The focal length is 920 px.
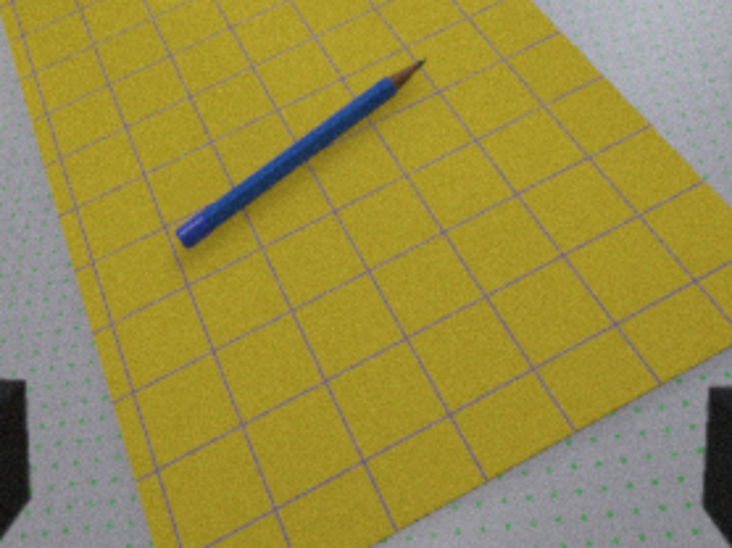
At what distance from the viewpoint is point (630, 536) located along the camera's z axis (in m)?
0.322

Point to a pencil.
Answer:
[293, 159]

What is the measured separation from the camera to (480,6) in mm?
459

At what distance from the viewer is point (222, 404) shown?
374 mm

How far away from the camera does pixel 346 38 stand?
466 millimetres

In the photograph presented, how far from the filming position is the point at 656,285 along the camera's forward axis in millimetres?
362

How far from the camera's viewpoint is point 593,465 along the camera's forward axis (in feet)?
1.101

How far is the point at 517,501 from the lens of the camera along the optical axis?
335 millimetres
